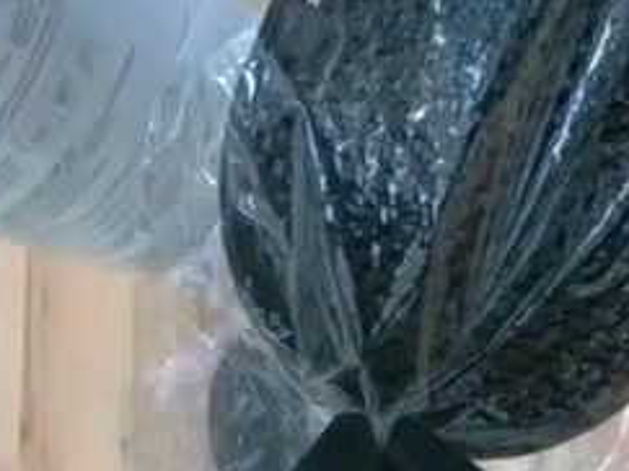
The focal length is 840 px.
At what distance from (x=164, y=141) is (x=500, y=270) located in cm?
13.6

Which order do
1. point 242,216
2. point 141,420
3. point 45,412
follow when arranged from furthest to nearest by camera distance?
point 45,412
point 141,420
point 242,216

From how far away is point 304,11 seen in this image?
0.377ft

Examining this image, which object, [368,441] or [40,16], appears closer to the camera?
[368,441]

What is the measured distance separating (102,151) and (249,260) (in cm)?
11.0

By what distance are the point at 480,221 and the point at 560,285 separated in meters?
0.014

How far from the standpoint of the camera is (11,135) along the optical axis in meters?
0.193

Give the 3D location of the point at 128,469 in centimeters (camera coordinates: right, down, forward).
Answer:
(-7.4, 9.4, 32.8)

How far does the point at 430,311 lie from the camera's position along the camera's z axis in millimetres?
106

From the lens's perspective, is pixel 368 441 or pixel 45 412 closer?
pixel 368 441

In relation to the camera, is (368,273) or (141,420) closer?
(368,273)

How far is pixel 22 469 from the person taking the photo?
1.177ft

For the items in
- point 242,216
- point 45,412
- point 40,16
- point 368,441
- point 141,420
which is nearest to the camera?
point 368,441

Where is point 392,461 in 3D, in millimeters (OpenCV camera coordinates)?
(8, 24, 88)

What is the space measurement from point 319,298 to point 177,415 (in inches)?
8.86

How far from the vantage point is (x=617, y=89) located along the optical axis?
112mm

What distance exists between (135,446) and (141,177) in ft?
0.476

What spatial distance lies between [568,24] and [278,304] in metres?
0.052

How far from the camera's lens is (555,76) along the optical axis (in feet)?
0.360

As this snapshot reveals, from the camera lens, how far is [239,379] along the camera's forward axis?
29.9 centimetres

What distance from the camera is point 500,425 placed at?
0.111 meters

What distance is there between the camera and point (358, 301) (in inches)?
4.22

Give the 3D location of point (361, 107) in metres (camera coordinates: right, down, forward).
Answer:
(0.006, -0.016, 0.111)
